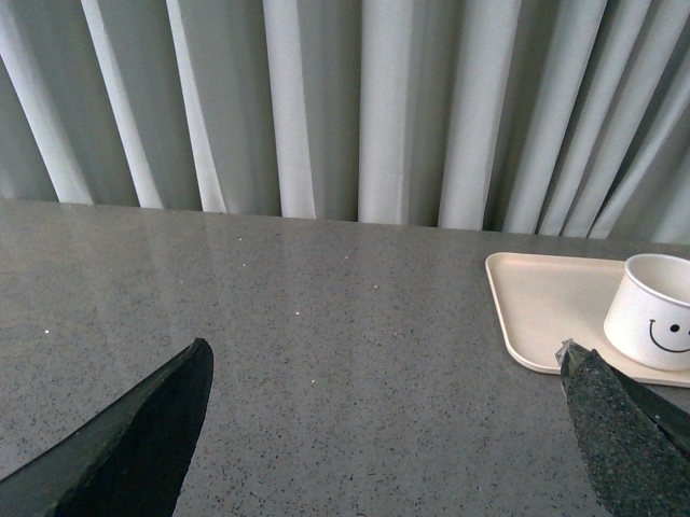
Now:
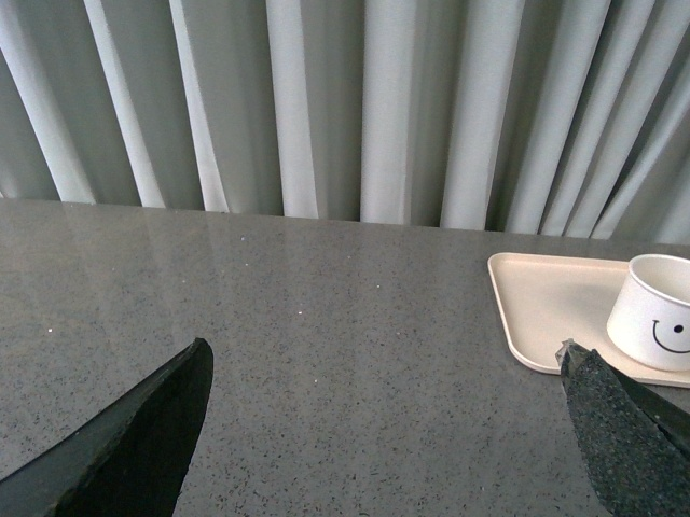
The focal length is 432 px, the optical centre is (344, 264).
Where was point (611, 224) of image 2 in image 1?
[609, 223]
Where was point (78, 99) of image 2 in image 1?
[75, 100]
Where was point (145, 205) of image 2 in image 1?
[142, 205]
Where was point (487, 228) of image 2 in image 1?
[485, 228]
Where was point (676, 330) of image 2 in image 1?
[672, 329]
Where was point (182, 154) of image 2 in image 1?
[180, 154]
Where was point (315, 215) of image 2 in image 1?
[313, 216]
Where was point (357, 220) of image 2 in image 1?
[355, 220]
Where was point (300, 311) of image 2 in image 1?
[297, 312]
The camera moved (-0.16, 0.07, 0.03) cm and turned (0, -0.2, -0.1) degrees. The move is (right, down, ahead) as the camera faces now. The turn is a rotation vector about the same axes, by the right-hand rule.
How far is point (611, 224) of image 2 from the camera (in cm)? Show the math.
Match in image 1: (609, 223)
Lens distortion: small
With the camera's turn undone = (609, 223) rotated by (0, 0.2, 0.1) degrees = (611, 223)
Disparity in y = 223 − 224 = -1 px, too small to triangulate
Depth by eye ≈ 65.9 cm
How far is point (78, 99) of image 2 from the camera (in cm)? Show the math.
Match in image 1: (75, 100)
Lens distortion: small
With the camera's turn undone = (75, 100) rotated by (0, 0.2, 0.1) degrees = (77, 100)
Disparity in x = 77 − 78 = -1 px, too small to triangulate
Depth by eye ≈ 68.4 cm
